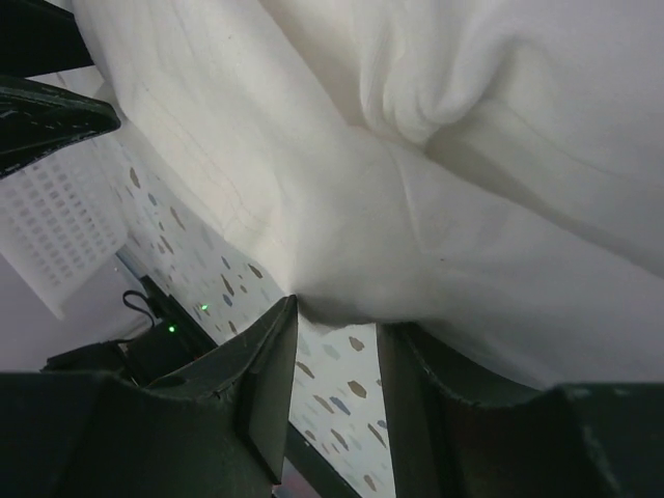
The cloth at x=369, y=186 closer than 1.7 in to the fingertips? No
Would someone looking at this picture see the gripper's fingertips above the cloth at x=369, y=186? No
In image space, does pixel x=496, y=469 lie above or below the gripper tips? Below
